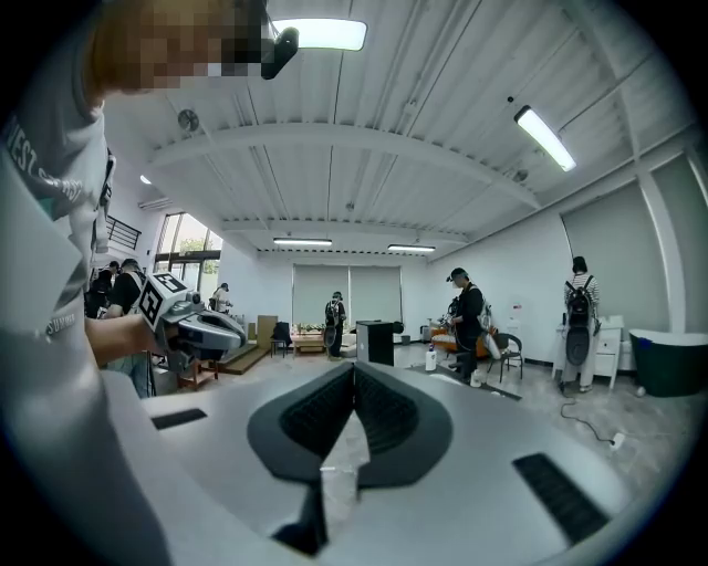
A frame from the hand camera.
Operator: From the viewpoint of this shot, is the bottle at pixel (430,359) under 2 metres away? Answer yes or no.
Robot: yes
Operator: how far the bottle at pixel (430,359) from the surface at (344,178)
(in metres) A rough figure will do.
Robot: around 2.2 metres
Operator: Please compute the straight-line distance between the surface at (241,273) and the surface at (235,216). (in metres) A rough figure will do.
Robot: around 2.4 metres
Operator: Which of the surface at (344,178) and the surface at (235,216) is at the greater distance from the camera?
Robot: the surface at (235,216)
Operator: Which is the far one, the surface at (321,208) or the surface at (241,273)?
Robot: the surface at (241,273)
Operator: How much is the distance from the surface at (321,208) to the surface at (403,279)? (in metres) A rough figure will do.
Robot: around 3.6 metres
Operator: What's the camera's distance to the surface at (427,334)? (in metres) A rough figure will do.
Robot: around 4.5 metres
